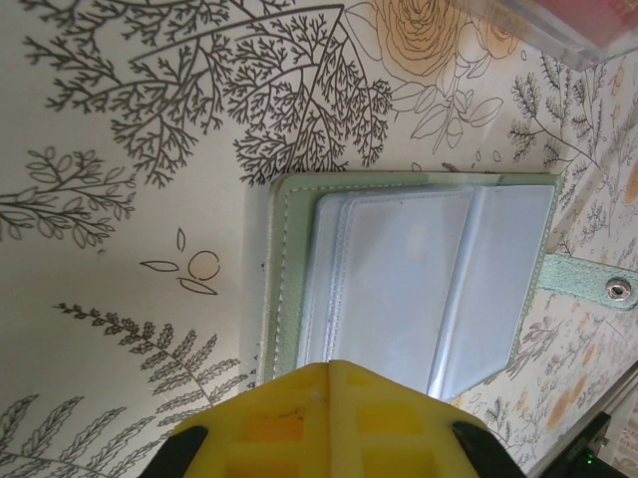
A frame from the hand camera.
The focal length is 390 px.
From where the picture was taken, the spot at <362, 260> is about eleven centimetres away.
Behind the spot at <51, 432>, at a greater camera distance, sits the spot at <524, 457>, by twenty-four centimetres.
Straight-line distance, the spot at <524, 457> to the spot at <74, 205>: thirty-seven centimetres.
